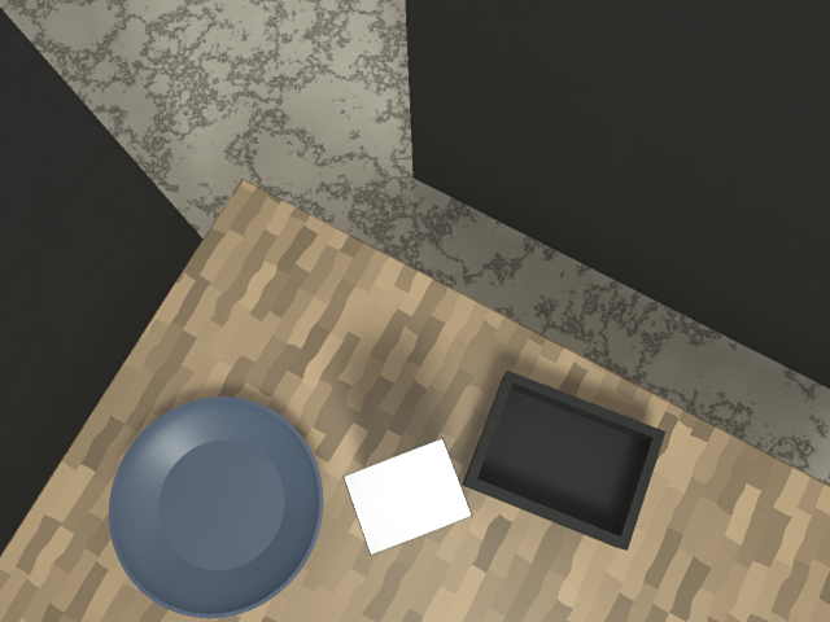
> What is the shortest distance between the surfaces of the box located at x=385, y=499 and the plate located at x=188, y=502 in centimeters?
3.4cm
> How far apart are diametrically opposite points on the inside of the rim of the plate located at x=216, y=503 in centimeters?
17.3cm
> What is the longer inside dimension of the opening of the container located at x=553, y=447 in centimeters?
12.2cm
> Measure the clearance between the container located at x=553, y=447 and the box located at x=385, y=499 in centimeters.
0.9cm
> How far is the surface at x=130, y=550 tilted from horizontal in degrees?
32°
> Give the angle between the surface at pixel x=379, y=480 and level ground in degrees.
0°
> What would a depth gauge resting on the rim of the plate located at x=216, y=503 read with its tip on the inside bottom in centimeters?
1.7cm
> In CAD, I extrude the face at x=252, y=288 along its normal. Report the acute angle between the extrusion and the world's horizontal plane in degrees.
90°
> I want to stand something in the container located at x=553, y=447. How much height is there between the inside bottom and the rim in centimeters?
3.4cm
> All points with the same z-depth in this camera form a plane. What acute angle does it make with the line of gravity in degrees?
77°
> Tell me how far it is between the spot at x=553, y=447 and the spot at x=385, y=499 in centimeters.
22.0cm
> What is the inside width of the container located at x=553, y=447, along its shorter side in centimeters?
8.4cm
